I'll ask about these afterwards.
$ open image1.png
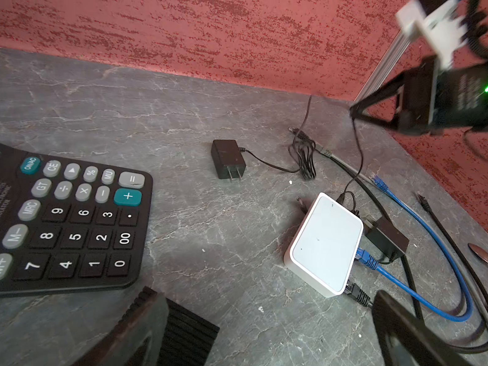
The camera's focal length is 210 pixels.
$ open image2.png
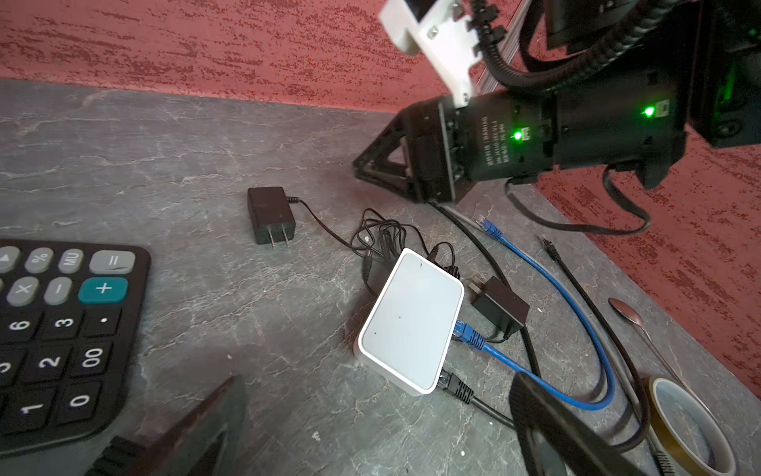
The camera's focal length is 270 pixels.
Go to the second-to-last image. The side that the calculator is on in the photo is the left.
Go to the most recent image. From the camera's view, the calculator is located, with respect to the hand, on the left.
